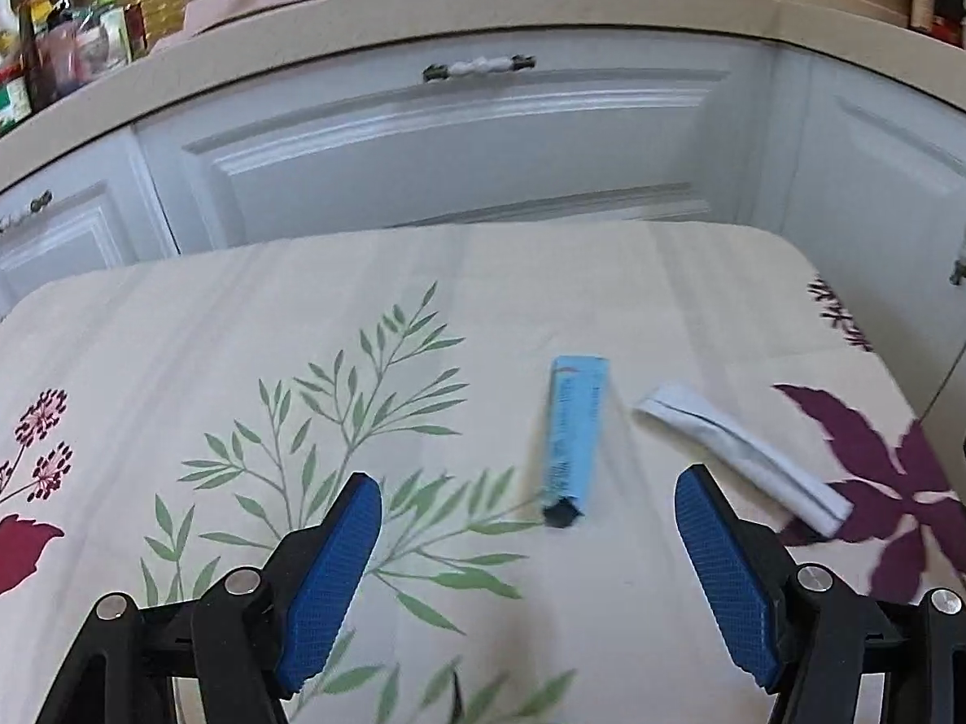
Is the pixel column number of the white folded wrapper higher than that of the image's centre column? Yes.
A hand reaching in from which edge of the photo is more likely to knock the white folded wrapper, right or left? Right.
